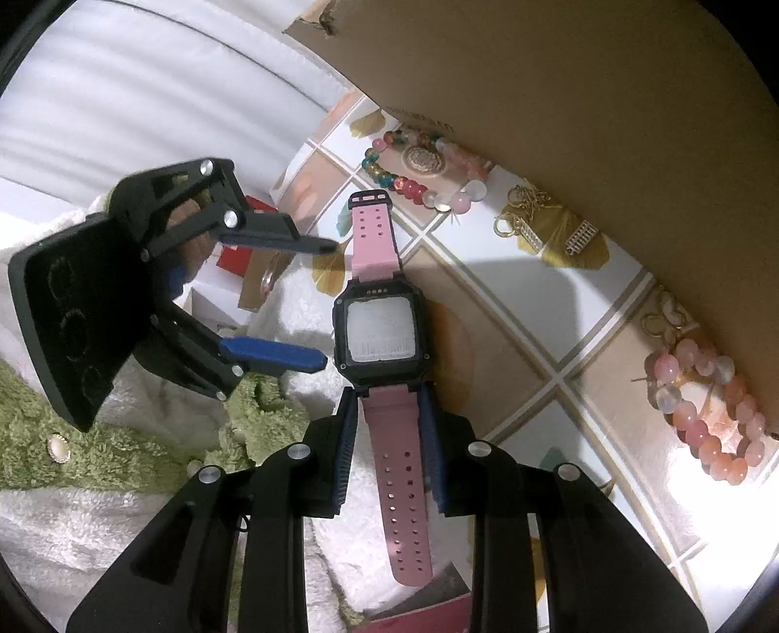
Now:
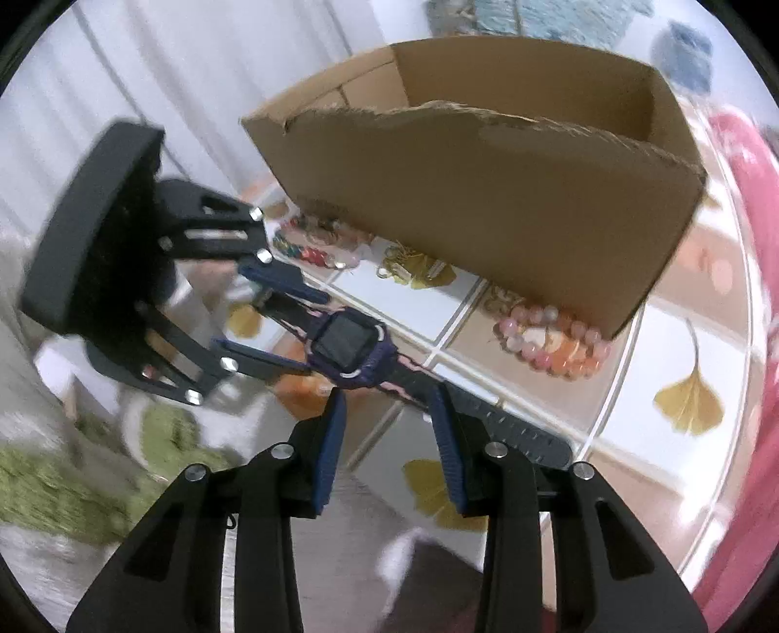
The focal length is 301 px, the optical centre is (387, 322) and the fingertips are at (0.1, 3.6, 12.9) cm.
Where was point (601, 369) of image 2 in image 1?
[745, 480]
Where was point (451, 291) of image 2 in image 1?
[599, 282]
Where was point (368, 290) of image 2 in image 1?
[479, 255]
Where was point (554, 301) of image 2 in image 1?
[734, 353]
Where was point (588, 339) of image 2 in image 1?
[750, 429]
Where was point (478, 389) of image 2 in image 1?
[592, 455]
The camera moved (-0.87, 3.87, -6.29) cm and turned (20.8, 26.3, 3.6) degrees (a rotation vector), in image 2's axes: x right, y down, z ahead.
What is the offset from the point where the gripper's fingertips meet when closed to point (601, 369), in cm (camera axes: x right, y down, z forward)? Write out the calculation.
Match in image 1: (745, 480)
Lens distortion: too large to triangulate
Estimated depth ≈ 12.8 cm
Right of the camera ≈ 11.3 cm
Down from the camera ≈ 2.5 cm
From the fingertips = (right, down, depth) − fingertips = (11.3, 2.5, 12.8) − (0.1, 3.6, 12.9) = (11.2, -1.1, -0.1) cm
Is that point where the fingertips would close? no
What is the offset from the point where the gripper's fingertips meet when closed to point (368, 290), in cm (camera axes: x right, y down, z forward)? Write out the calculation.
Match in image 1: (479, 255)
Lens distortion: small
Without the rotation = (479, 255) rotated by (-20.8, -26.3, -3.6) degrees = (335, 367)
Disparity in y = 367 − 290 = 77 px
Pixels from centre = 367 − 322 = 45 px
Depth = (focal length × move down − pixels from centre × move ahead) ÷ disparity = (301 × 3.87 − 45 × (-6.29)) ÷ 77 = (1164.87 − (-283.05)) ÷ 77 = 1447.92 ÷ 77 = 18.8 cm
Right of the camera = (x − centre x) × depth ÷ focal length = (368 − 387) × 18.8 ÷ 301 = -1.2 cm
Down from the camera = (y − centre y) × depth ÷ focal length = (290 − 322) × 18.8 ÷ 301 = -2.0 cm
From the fingertips = (right, down, depth) − fingertips = (-1.2, -2.0, 18.8) − (0.1, 3.6, 12.9) = (-1.3, -5.6, 5.9) cm
Is that point where the fingertips would close? no
